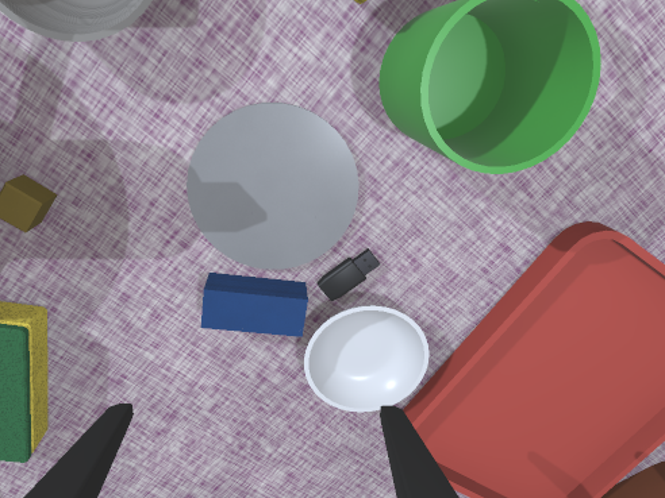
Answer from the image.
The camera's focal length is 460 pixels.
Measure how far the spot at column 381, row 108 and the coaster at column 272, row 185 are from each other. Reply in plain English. Measured in 3D, the distance from the spot at column 381, row 108 to the coaster at column 272, row 185 is 2.9 inches.
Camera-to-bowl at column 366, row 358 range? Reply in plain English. The range from the camera to the bowl at column 366, row 358 is 12.3 inches.
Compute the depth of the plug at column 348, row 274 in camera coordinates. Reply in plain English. The distance between the camera and the plug at column 348, row 274 comes out to 11.1 inches.
